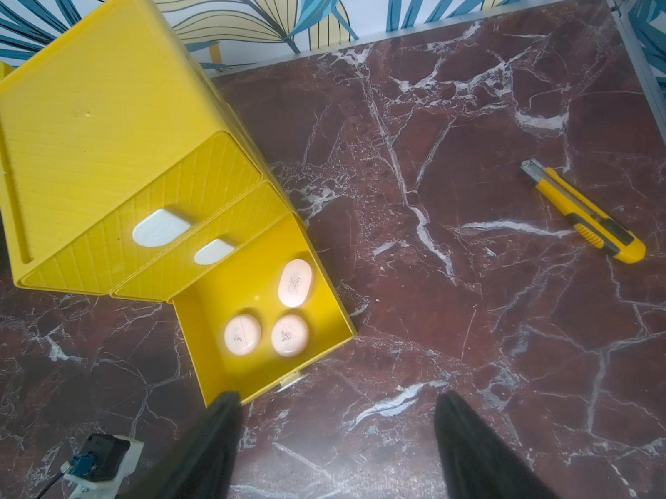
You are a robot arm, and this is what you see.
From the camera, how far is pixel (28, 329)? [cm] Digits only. 47.3
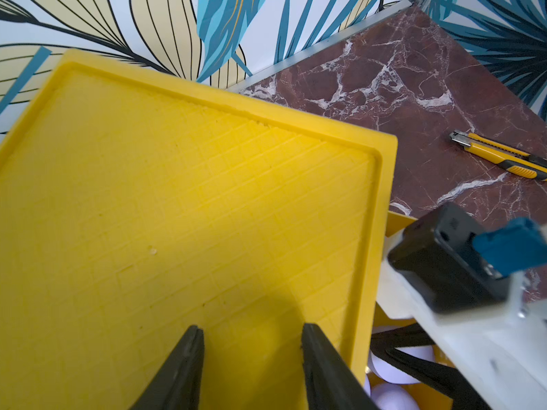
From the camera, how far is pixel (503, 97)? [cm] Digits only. 44.4
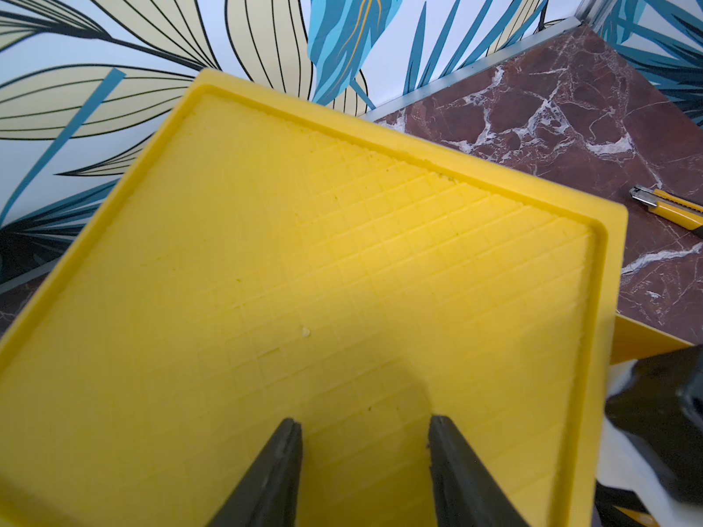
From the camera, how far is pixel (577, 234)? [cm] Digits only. 11.4
